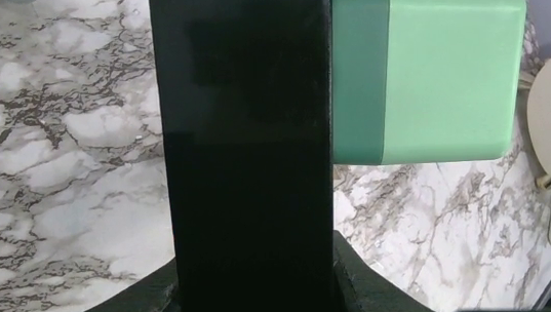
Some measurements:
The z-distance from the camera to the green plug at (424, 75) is 4 inches.
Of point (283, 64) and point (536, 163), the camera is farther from point (536, 163).
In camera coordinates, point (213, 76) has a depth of 3 inches.
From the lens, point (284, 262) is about 4 inches away.
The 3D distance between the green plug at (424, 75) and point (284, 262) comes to 2 inches.
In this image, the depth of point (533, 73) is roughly 27 inches.
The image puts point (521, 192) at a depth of 24 inches.
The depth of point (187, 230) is 3 inches.
